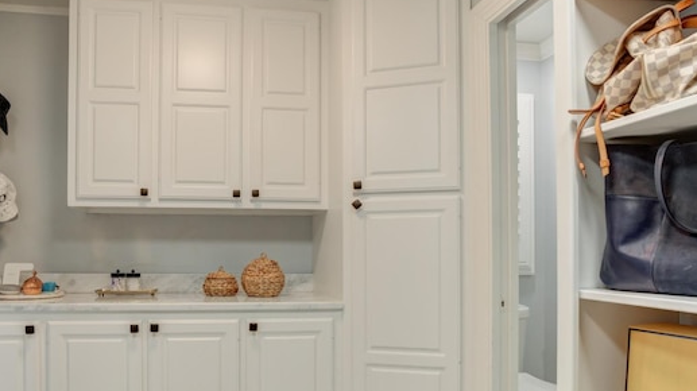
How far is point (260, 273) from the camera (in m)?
2.863
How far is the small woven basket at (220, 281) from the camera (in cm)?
290.0
